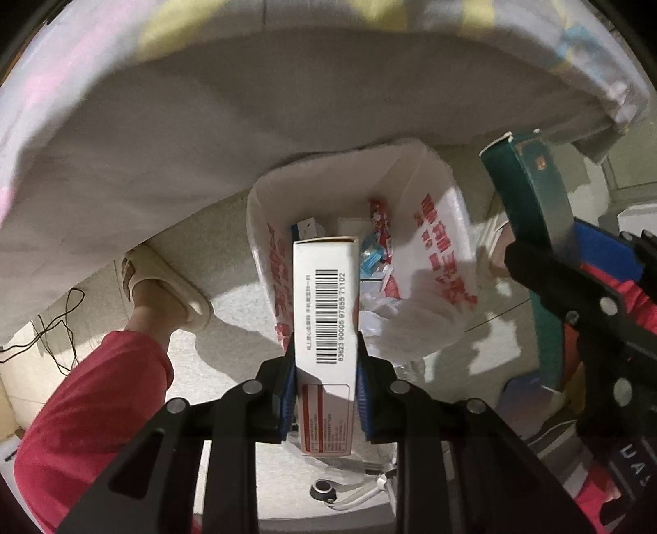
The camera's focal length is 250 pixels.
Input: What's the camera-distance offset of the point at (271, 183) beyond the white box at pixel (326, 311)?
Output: approximately 15.2 centimeters
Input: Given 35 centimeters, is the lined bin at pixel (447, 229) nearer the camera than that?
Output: yep
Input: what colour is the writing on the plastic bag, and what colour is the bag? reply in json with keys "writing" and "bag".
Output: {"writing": "red", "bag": "white"}
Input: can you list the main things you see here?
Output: there's a small carton held in black gripper jaws, a bin with a plastic bag in it, a person's leg in a slipper, some cables, a dark green box and a hanging cloth.
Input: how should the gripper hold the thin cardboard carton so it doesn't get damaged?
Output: gently, without squeezing hard
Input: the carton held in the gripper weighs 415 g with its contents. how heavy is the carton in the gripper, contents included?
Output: it weighs 415 g with its contents.
